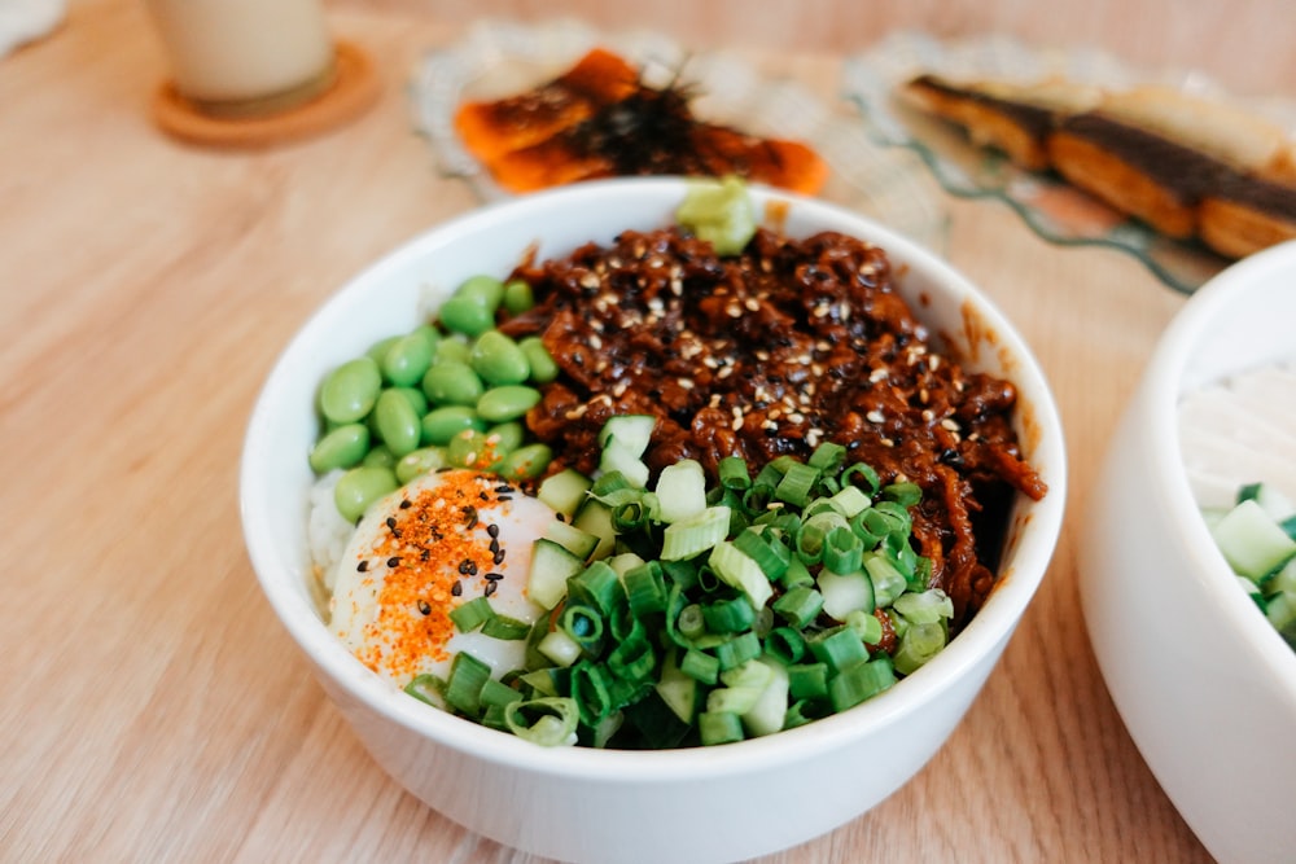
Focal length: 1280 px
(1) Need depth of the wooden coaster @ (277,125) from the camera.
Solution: 48.0 centimetres
